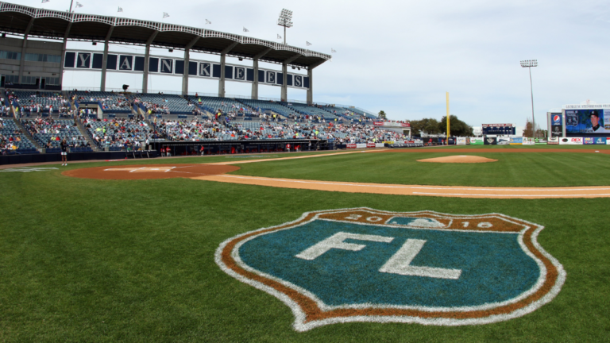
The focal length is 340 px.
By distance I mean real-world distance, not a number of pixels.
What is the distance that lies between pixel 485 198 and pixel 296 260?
6.95 m

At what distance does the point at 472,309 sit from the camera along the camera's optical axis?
342 centimetres

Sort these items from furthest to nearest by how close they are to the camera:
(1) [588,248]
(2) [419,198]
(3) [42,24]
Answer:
(3) [42,24] > (2) [419,198] > (1) [588,248]

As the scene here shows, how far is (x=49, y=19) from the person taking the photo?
36.4 meters

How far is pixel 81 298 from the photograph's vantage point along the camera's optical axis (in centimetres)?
370

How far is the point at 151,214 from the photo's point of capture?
7.63m

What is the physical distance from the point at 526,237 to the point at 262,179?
10.3 m

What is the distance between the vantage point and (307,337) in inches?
119

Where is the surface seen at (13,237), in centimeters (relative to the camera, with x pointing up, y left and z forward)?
(-116, 515, 596)

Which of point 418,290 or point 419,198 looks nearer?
point 418,290

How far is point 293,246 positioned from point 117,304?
255cm

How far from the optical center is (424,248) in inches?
204

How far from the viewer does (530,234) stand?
5.78 metres

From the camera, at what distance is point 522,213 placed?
290 inches

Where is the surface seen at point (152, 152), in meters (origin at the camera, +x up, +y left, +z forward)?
(1.82, 14.22, 31.52)

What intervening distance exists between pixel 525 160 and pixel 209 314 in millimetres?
24353

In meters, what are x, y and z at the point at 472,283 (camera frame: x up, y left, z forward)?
(-1.33, -1.98, 3.99)

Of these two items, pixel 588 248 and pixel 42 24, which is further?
pixel 42 24

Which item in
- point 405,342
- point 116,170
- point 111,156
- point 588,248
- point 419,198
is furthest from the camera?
point 111,156

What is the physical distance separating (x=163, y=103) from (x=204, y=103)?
5727 mm

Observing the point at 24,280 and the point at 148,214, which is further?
the point at 148,214

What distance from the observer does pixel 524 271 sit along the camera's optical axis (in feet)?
14.1

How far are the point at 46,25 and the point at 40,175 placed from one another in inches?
1251
